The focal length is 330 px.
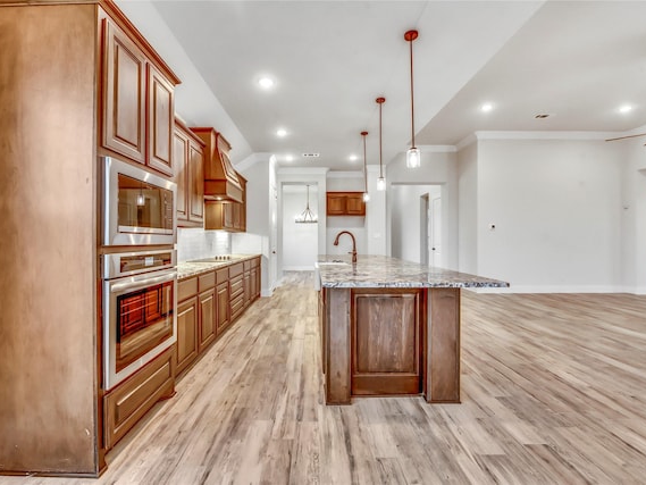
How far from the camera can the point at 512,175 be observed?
6.24 metres

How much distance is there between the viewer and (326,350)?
236 cm

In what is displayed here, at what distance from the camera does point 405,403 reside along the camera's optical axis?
7.56 ft

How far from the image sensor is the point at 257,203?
649 centimetres

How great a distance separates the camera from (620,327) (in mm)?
4095

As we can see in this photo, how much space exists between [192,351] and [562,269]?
21.6 ft

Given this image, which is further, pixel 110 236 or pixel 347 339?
pixel 347 339

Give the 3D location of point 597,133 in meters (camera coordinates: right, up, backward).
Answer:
(5.06, 2.01, -6.22)

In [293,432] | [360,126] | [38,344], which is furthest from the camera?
[360,126]

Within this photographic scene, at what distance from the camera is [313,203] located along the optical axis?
1156 cm

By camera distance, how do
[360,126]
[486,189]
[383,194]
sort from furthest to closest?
[383,194] > [486,189] > [360,126]

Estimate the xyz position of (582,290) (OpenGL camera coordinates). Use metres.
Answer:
(4.84, -0.89, -6.28)

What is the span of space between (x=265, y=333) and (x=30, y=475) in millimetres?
2552

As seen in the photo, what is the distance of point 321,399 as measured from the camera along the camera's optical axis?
2.36 meters

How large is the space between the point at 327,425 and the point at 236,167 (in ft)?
17.6

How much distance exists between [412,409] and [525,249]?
17.1 feet

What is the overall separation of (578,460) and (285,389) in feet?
5.86

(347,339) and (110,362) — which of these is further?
(347,339)

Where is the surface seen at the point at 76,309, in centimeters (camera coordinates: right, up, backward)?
(-115, -31, -150)

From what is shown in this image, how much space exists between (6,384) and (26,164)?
3.40ft

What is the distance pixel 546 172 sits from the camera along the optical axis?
20.5 feet

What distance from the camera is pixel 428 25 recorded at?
2815 mm

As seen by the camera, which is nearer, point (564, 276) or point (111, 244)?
point (111, 244)
